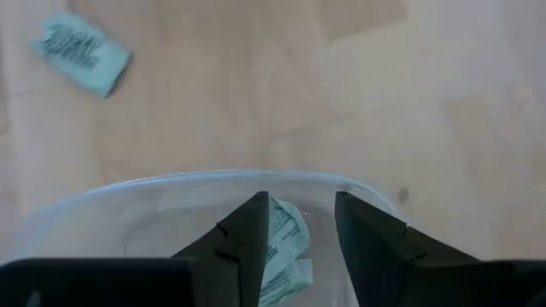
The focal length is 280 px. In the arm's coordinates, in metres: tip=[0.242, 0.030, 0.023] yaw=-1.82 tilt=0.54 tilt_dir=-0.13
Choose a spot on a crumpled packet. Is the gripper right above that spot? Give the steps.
Crumpled packet: at (286, 243)
Going straight down, the gripper lands at: (299, 202)
Offset right in the image ≈ -0.007 m
Offset up in the image ≈ -0.018 m
Image right, in the arm's axes = (cos(yaw), sin(yaw)) = (cos(-1.82), sin(-1.82)) = (-0.247, -0.969)
Image up, in the arm's axes = (-sin(yaw), cos(yaw)) = (0.969, -0.247)
Move = offset right × image right + offset up × image up = -0.007 × (-0.247, -0.969) + (-0.018) × (0.969, -0.247) = (-0.016, 0.011) m
Goal = tip + move = (0.242, 0.030) + (-0.016, 0.011) = (0.226, 0.041) m
Length of the move = √((-0.016)² + 0.011²) = 0.019 m
Lined up (within 0.02 m)? 0.019 < 0.02, so yes
